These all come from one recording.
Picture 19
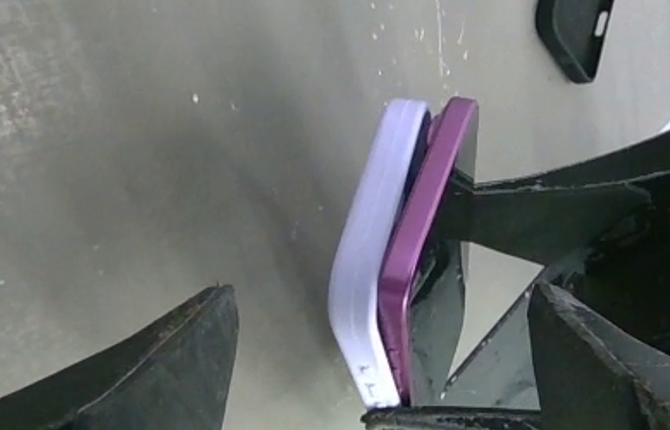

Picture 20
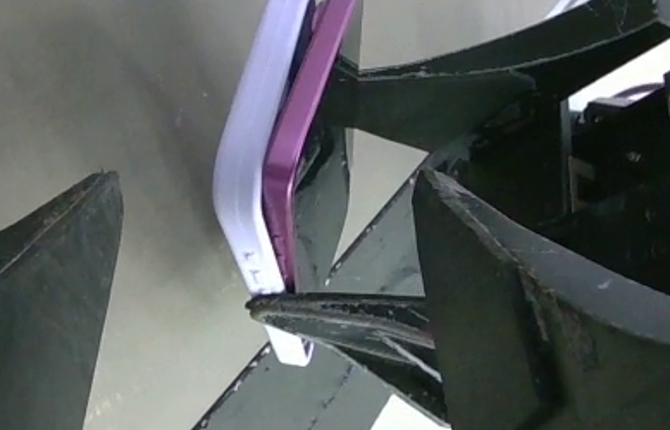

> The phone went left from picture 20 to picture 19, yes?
No.
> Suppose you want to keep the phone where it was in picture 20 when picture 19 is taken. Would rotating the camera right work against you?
No.
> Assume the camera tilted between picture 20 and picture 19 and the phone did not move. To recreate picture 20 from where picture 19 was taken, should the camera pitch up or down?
Down.
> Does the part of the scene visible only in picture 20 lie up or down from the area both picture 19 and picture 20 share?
Down.
